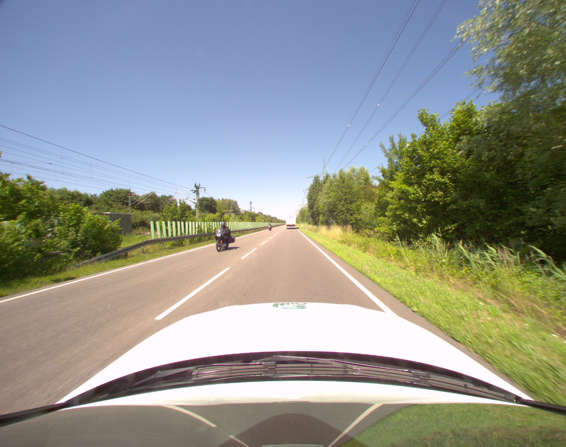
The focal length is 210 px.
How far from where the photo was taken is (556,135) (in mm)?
4678

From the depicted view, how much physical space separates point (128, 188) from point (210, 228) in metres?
48.4

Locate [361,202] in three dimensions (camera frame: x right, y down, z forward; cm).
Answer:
(773, -204, 2207)

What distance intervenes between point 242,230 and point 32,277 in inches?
1075

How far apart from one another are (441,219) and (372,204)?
11418mm

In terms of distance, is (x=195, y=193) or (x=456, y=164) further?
(x=195, y=193)

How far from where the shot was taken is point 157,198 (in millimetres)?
64571

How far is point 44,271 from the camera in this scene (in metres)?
7.35

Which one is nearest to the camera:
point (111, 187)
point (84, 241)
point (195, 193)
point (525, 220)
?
point (525, 220)

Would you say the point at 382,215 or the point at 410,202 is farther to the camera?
the point at 382,215

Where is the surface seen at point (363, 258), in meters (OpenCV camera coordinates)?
(3.06, 1.41, 8.43)

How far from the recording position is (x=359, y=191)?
26017 millimetres

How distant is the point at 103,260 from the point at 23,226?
9.99ft

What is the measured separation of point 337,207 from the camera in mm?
26616

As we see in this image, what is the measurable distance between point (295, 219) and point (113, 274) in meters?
49.2

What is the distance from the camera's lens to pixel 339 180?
27.2 m

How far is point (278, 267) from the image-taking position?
738cm

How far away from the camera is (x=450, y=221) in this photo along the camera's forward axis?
934 centimetres

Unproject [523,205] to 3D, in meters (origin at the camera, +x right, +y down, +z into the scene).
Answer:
(7.91, -0.55, 7.07)

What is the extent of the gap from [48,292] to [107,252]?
7409mm

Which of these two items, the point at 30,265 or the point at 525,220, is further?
the point at 30,265

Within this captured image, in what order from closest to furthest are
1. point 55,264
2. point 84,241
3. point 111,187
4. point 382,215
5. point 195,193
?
point 55,264
point 84,241
point 382,215
point 195,193
point 111,187

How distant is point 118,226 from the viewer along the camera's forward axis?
12000 mm
